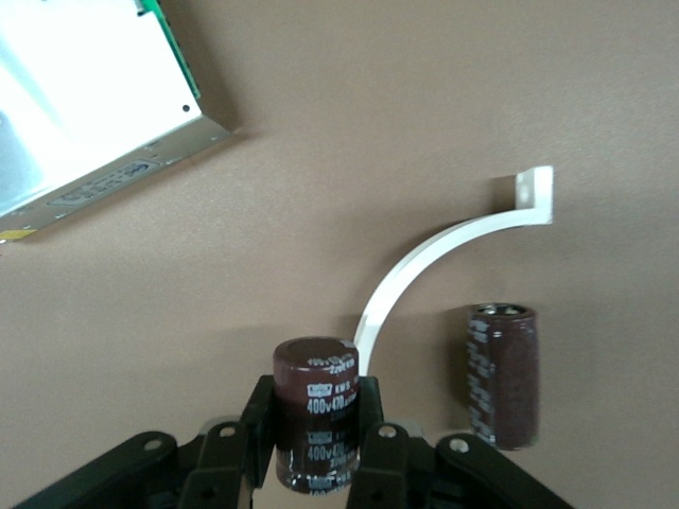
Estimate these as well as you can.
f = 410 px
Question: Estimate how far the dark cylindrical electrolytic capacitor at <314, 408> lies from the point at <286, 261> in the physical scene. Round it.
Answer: A string stretched from the point at <286, 261> to the dark cylindrical electrolytic capacitor at <314, 408> would measure 9 cm.

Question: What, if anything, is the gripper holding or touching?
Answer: The gripper has a dark brown cylindrical capacitor with white printing between its black fingers.

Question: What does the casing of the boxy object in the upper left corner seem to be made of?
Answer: Shiny silver metal

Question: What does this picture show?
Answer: A black gripper has a brown cylindrical capacitor between its fingers above a plain tan surface, with a second similar capacitor, a curved white piece and part of a silver metal box nearby.

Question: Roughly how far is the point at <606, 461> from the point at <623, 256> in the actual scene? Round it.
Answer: From the point at <606, 461> to the point at <623, 256> it is 11 cm.

